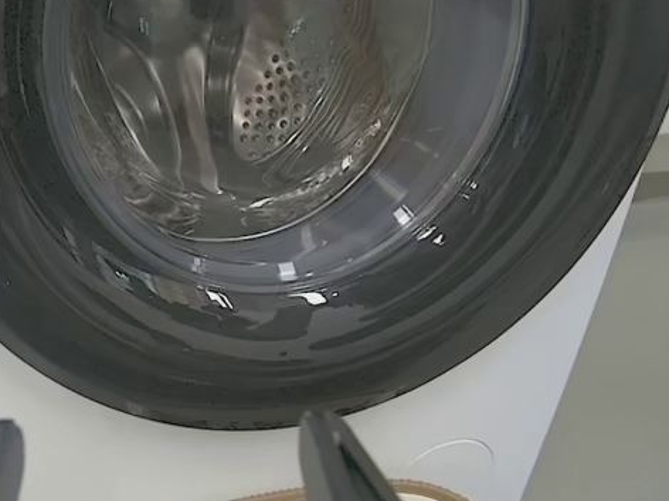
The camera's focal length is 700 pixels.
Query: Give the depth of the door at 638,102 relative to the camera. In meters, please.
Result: 0.484m
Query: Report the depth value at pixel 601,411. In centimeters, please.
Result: 91.8cm
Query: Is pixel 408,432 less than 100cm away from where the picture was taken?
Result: Yes
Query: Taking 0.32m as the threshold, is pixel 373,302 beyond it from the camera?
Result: Yes
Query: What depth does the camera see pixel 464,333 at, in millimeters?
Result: 515mm
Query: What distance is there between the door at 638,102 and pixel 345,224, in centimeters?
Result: 19.3cm
